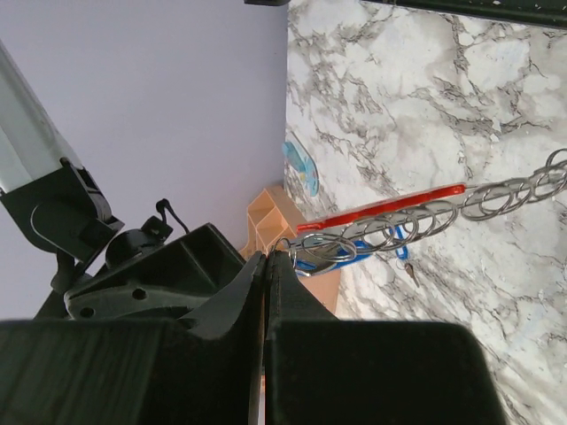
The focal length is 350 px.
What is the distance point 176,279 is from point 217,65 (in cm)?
58.0

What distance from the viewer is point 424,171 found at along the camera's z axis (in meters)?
0.38

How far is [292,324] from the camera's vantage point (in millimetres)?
34

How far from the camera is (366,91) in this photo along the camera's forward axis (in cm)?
45.5

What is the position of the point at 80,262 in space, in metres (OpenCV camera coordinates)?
(-0.169, 0.037, 0.282)

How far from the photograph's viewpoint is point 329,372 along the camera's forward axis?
0.03 m

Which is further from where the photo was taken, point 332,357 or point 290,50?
point 290,50

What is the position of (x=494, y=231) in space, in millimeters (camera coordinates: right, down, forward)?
(186, 13, 309)

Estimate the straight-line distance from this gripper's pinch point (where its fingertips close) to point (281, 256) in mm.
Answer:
14

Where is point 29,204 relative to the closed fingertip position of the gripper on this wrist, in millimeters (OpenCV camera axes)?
(-188, -28, 112)

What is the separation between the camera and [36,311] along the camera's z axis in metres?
0.78

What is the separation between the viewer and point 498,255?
1.015ft

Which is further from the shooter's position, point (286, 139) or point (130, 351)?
point (286, 139)

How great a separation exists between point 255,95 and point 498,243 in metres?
0.58

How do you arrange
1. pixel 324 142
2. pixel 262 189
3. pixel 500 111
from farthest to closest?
pixel 262 189
pixel 324 142
pixel 500 111

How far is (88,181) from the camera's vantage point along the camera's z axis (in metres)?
0.29

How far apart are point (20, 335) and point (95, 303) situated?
195 millimetres

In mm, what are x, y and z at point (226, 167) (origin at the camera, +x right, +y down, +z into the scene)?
(-142, -116, 814)

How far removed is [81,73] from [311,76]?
0.41m

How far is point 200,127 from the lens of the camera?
2.422ft

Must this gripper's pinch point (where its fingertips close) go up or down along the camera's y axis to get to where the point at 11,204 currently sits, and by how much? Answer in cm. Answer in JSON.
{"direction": "up", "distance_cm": 2.8}

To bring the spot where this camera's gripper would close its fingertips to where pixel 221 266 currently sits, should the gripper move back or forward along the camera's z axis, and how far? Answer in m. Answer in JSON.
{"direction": "forward", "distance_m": 0.066}

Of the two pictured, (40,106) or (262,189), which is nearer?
(40,106)

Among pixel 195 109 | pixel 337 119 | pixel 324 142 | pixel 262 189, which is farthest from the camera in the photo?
pixel 262 189

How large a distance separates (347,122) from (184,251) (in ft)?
1.19

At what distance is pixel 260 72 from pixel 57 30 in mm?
354

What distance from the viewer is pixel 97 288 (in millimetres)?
207
